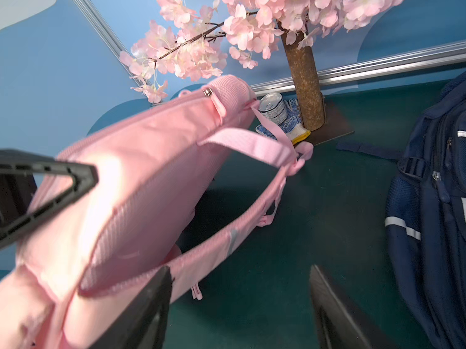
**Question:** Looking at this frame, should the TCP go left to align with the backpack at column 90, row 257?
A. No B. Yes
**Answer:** B. Yes

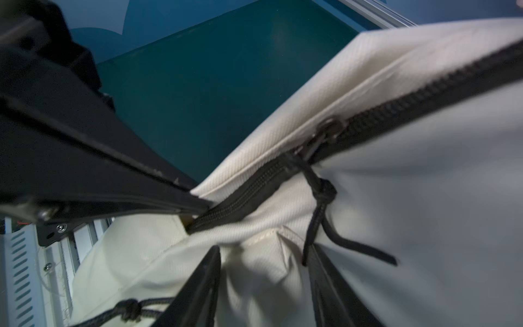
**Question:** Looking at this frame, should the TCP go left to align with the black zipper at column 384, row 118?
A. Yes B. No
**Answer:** B. No

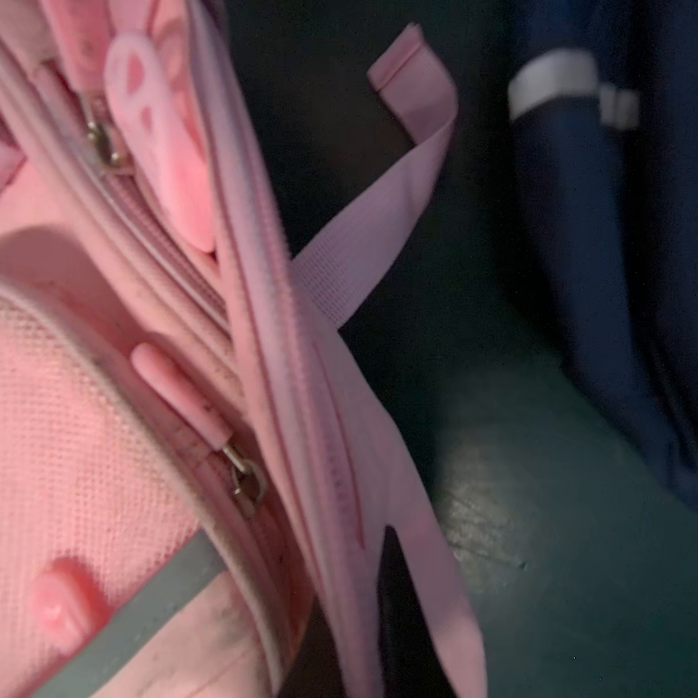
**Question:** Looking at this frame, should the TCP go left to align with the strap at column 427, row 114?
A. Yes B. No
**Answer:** B. No

